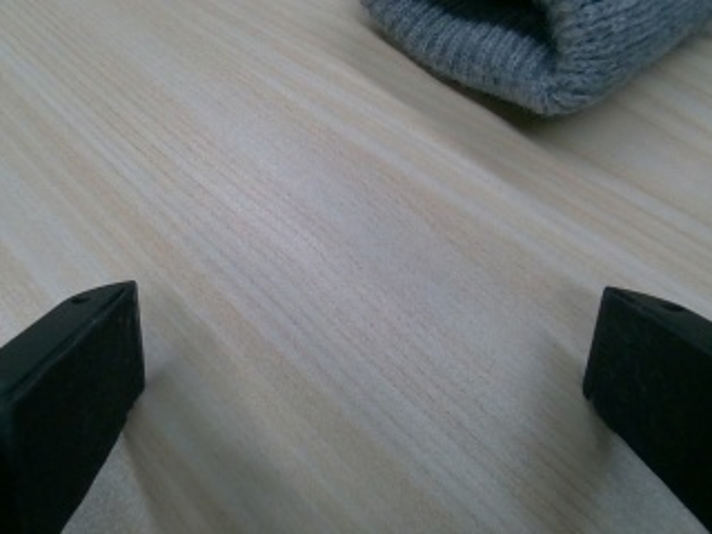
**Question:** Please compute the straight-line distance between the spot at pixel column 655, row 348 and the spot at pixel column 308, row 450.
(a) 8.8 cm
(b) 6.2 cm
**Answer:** (b)

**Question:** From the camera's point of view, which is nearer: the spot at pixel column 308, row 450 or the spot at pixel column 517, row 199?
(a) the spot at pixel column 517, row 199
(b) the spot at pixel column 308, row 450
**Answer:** (b)

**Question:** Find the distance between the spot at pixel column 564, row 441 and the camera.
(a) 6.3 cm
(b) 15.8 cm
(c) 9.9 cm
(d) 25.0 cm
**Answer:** (c)

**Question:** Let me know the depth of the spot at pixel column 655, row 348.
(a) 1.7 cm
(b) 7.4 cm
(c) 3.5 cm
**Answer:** (b)

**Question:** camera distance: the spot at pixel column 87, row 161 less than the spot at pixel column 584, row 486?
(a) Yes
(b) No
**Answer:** (b)

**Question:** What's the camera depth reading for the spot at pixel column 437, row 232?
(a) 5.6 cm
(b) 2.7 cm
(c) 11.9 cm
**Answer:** (c)

